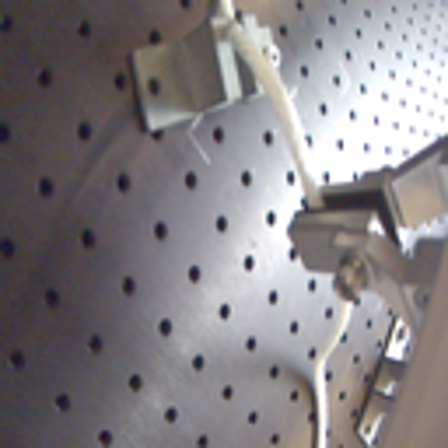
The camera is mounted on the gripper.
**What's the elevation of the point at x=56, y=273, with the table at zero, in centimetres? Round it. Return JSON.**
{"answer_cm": 0}

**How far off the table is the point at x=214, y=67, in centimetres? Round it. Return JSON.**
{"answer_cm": 2}

